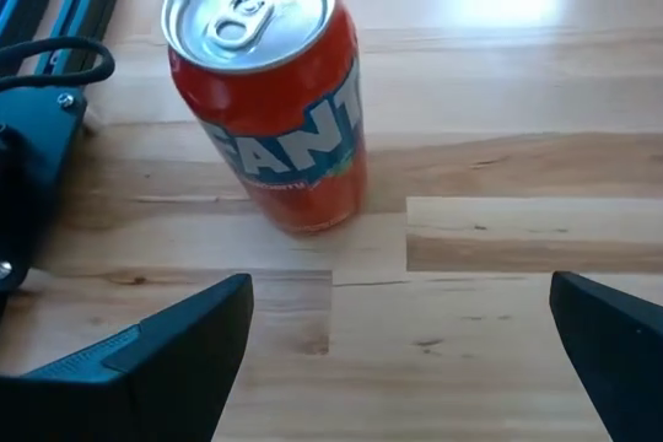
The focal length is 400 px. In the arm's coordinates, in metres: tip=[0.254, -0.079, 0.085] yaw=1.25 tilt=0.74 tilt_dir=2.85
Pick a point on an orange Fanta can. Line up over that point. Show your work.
Orange Fanta can: pixel (271, 111)
Spot straight below the gripper: (392, 337)
Offset right in the image ≈ -0.040 m
Offset up in the image ≈ 0.056 m
Image right, in the arm's axes = (cos(yaw), sin(yaw)) = (cos(1.25), sin(1.25)) = (0.315, 0.949)
Image up, in the arm's axes = (-sin(yaw), cos(yaw)) = (-0.949, 0.315)
Move = offset right × image right + offset up × image up = -0.040 × (0.315, 0.949) + 0.056 × (-0.949, 0.315) = (-0.066, -0.020) m
New position = tip + move = (0.254, -0.079) + (-0.066, -0.020) = (0.188, -0.099) m
Length of the move = √((-0.066)² + (-0.020)²) = 0.069 m
Lined up before the move (within 0.02 m)? 0.069 ≥ 0.02, so no
